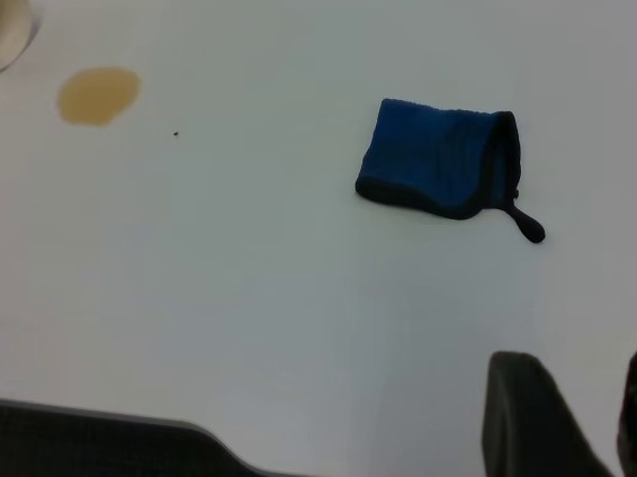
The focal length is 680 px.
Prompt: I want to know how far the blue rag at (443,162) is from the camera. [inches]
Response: The camera is 22.5 inches from the blue rag at (443,162).

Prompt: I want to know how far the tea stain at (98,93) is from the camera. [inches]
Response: The camera is 24.6 inches from the tea stain at (98,93).

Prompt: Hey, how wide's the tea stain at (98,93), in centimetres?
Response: 6.9 centimetres wide.

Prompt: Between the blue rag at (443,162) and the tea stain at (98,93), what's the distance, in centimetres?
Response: It's about 31.5 centimetres.

